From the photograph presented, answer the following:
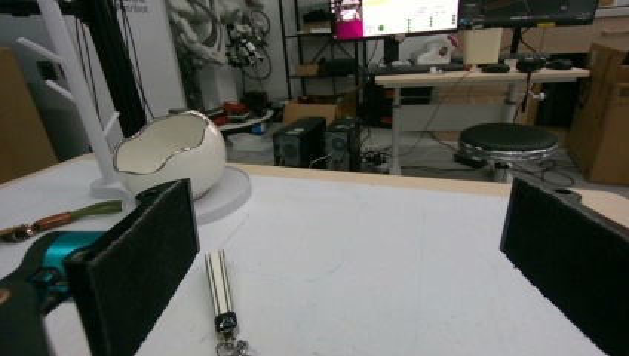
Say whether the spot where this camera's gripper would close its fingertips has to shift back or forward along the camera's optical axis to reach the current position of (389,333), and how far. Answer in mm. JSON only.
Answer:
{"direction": "forward", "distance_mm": 118}

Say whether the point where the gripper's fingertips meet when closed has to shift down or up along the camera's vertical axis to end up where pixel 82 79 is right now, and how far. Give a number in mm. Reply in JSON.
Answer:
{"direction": "up", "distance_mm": 139}

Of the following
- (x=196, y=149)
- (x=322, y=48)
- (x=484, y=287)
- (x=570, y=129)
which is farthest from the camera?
(x=322, y=48)

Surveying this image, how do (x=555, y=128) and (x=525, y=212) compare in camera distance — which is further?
(x=555, y=128)

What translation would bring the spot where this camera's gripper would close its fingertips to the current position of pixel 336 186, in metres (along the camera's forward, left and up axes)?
(0.341, -0.021, -0.006)

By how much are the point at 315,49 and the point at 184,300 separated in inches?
128.71

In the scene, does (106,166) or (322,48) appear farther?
(322,48)

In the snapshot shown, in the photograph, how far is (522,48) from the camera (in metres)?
1.932

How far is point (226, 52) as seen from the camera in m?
2.806

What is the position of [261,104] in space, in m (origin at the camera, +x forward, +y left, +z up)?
(3.263, 0.534, 0.736)

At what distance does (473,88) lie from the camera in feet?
6.184

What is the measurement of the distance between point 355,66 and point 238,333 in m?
2.924

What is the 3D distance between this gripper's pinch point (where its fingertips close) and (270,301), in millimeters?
186

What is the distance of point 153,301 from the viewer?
2.75 inches

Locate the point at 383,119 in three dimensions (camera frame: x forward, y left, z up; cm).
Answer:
(282.0, -60.0, 50.7)

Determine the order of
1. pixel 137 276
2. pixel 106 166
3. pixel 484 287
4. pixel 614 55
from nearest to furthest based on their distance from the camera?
pixel 137 276, pixel 484 287, pixel 106 166, pixel 614 55

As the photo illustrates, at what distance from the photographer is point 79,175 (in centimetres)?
56.0

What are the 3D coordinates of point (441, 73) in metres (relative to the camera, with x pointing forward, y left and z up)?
(1.352, -0.532, 0.438)

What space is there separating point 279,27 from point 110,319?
3.465 m

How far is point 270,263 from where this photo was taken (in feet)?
1.015

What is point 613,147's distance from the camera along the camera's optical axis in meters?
1.619

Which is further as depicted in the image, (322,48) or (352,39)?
(322,48)

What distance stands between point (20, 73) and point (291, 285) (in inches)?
80.92

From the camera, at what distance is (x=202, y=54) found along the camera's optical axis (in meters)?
2.605

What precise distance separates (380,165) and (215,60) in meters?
1.644

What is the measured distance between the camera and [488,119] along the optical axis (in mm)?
1791

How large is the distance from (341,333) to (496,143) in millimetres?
1112
